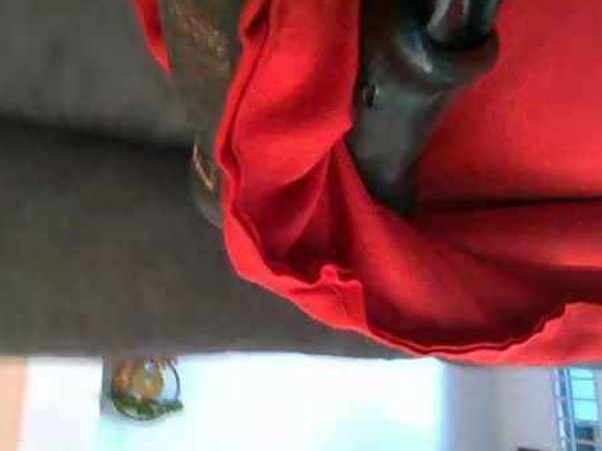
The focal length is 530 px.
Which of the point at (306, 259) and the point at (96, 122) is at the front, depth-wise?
the point at (306, 259)

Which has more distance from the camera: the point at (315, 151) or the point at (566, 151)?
the point at (566, 151)

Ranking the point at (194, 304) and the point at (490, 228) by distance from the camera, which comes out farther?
the point at (194, 304)

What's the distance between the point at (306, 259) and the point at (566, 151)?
around 2.0 inches

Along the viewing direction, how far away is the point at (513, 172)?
around 3.6 inches

